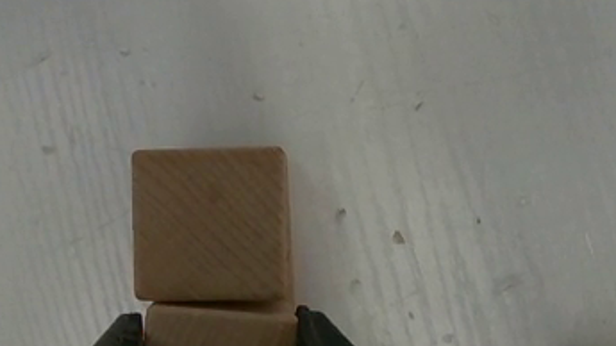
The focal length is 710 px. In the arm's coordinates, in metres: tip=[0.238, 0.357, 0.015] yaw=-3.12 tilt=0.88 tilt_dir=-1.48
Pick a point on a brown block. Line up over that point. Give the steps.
Brown block: at (209, 207)
Going straight down, the gripper lands at: (223, 311)
Error right in the image ≈ -0.003 m
Error up in the image ≈ 0.022 m
Image right, in the arm's axes = (cos(yaw), sin(yaw)) = (cos(-3.12), sin(-3.12)) = (-1.000, -0.022)
Image up, in the arm's axes = (-sin(yaw), cos(yaw)) = (0.022, -1.000)
Move = error right * image right + error up * image up = -0.003 * (-1.000, -0.022) + 0.022 * (0.022, -1.000) = (0.003, -0.022) m
New position = tip + move = (0.238, 0.357) + (0.003, -0.022) = (0.241, 0.335) m
Length of the move = sqrt(0.003^2 + (-0.022)^2) = 0.022 m
Lined up before moving (within 0.02 m)? 0.022 >= 0.02, so no
